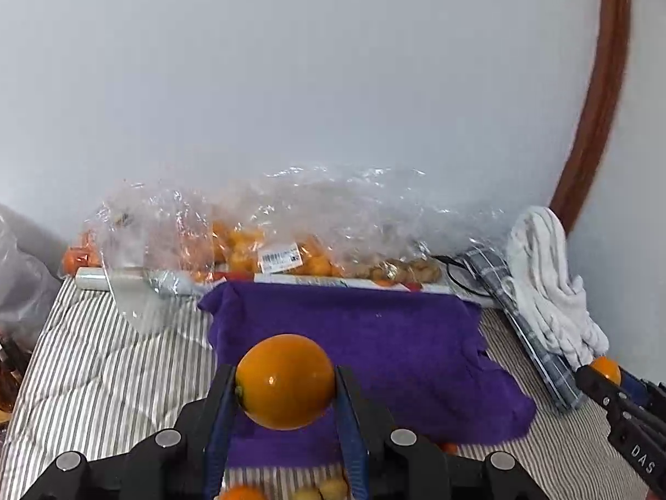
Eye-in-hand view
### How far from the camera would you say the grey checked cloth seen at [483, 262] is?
48.5cm.

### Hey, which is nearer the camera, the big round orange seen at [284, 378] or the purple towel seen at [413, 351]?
The big round orange.

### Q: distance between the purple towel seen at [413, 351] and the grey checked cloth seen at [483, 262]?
21.9cm.

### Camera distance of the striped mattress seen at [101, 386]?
31.7cm.

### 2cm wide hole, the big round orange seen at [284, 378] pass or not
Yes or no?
No.

